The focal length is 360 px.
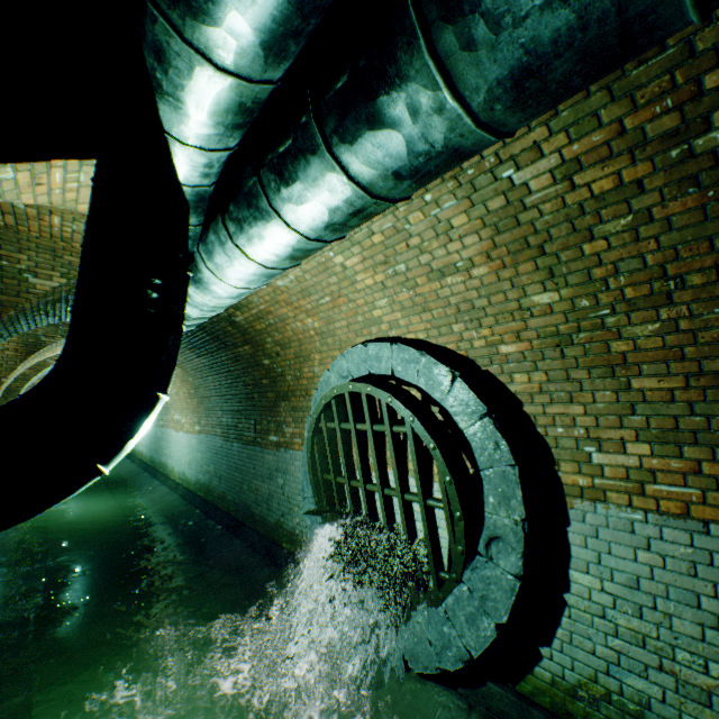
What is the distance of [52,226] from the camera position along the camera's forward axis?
380 centimetres

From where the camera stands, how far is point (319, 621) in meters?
4.58

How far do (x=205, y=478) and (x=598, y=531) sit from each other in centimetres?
947

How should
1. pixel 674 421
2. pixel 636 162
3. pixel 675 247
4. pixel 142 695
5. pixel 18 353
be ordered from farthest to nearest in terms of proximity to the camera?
pixel 18 353
pixel 142 695
pixel 674 421
pixel 675 247
pixel 636 162

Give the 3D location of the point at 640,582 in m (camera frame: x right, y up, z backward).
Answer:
(1.96, -1.55, -2.50)

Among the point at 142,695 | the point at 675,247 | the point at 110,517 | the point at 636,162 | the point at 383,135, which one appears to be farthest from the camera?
the point at 110,517

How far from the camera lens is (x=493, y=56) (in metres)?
0.95

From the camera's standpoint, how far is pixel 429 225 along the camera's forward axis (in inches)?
118

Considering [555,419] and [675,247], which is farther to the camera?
[555,419]

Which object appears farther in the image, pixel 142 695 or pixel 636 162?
pixel 142 695

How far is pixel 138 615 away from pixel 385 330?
552 cm

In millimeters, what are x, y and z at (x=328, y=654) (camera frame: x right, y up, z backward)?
(-352, -3358, -4094)

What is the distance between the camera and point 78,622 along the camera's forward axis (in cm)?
504

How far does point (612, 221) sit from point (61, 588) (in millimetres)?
8909

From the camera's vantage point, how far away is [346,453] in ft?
14.7

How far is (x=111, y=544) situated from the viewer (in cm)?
804

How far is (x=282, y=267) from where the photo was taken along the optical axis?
2.33 metres

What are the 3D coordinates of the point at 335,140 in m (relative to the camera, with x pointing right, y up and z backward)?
(-0.09, 0.82, -1.35)

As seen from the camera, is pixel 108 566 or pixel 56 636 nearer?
pixel 56 636

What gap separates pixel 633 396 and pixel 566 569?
1.47 metres

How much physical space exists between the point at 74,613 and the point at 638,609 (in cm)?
699

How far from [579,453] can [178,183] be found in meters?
3.36

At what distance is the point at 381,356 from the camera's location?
4105 mm
